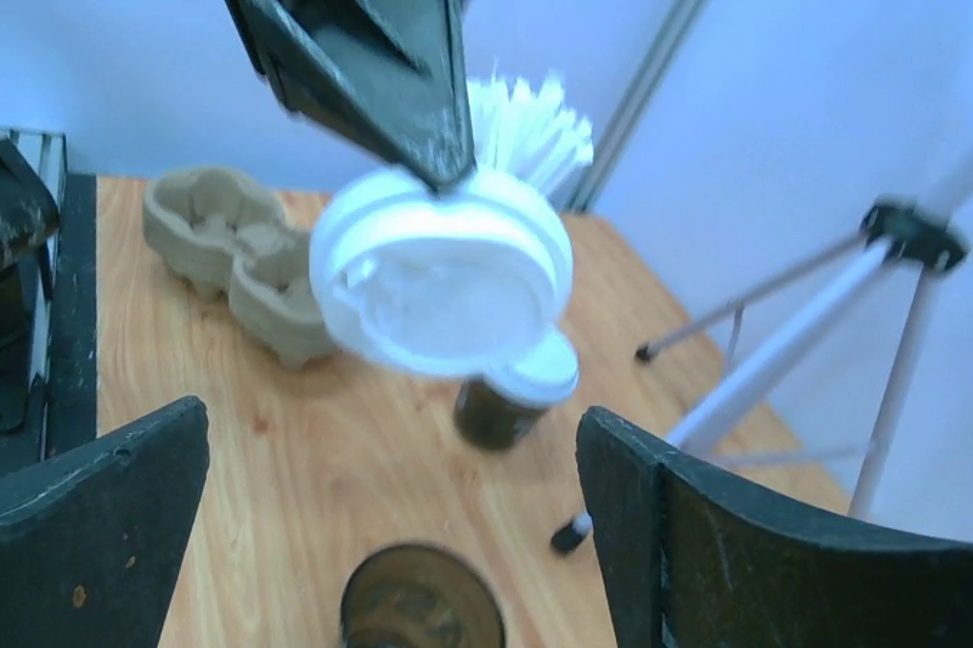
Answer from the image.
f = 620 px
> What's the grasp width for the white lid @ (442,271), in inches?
Just about 3 inches.
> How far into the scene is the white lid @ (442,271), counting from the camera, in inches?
Depth: 7 inches.
